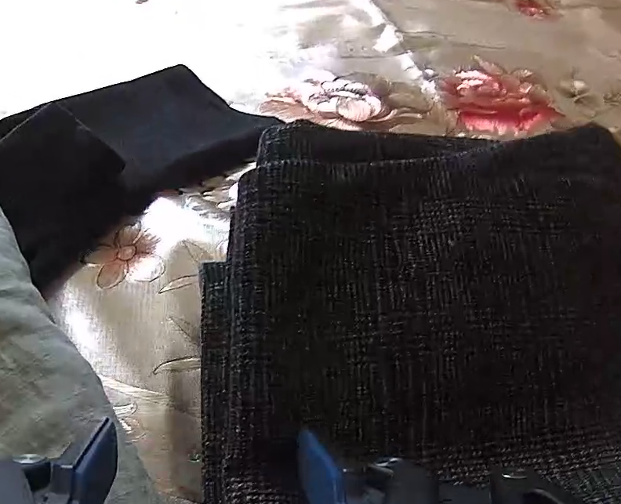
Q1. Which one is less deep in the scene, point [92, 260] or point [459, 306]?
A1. point [459, 306]

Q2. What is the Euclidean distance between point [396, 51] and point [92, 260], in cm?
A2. around 31.3cm

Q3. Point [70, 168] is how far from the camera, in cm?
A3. around 26.1cm

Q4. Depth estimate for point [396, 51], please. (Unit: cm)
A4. around 45.3cm

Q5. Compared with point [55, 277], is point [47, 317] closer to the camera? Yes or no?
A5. yes

